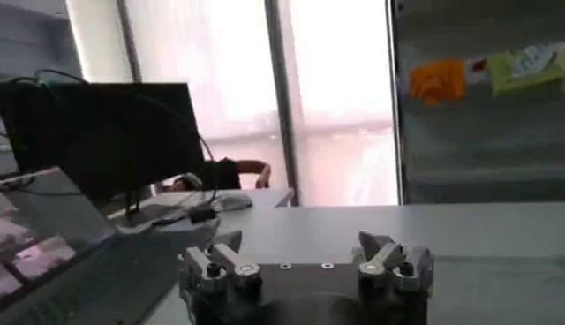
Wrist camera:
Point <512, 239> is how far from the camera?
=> 0.48 meters.
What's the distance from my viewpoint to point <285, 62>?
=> 1.87 meters.
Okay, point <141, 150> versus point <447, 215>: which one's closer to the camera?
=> Point <447, 215>.
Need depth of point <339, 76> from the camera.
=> 1.76 meters.
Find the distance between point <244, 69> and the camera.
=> 1.99 meters.
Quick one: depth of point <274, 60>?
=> 1.88 meters.
